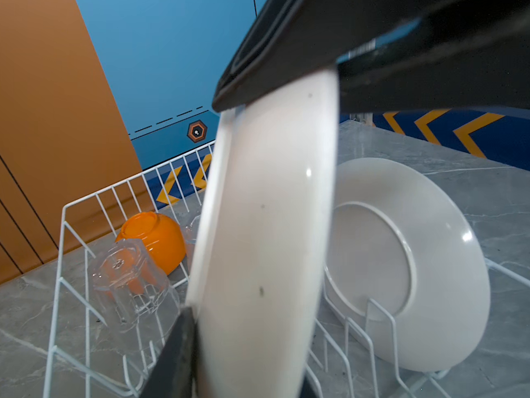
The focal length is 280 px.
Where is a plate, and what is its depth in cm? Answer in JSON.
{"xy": [405, 256], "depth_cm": 23.1}
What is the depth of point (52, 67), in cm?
45.1
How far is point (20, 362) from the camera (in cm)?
35.7
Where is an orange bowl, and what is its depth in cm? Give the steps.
Pixel: (151, 227)
Edge pixels: (128, 218), (184, 257)
Size in the image = √((184 - 128)² + (257 - 218)²) = 68 px
Actual size ≈ 10.2 cm
Depth = focal length × actual size / size in the image = 280 × 10.2 / 68 = 42.0 cm
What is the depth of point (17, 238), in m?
0.51
